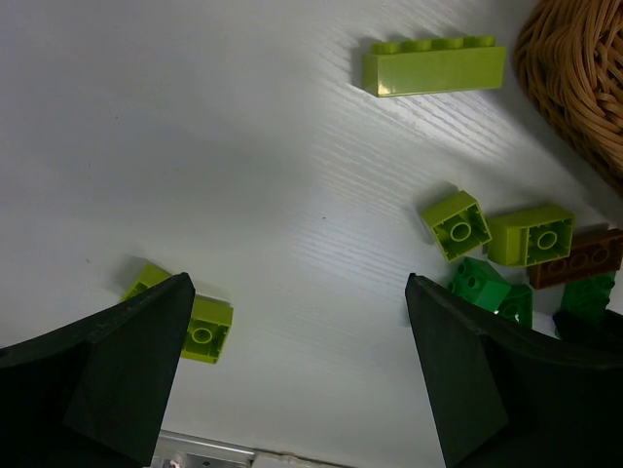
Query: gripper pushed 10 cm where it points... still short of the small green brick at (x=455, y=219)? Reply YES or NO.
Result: NO
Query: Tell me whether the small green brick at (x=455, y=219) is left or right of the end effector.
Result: Should be right.
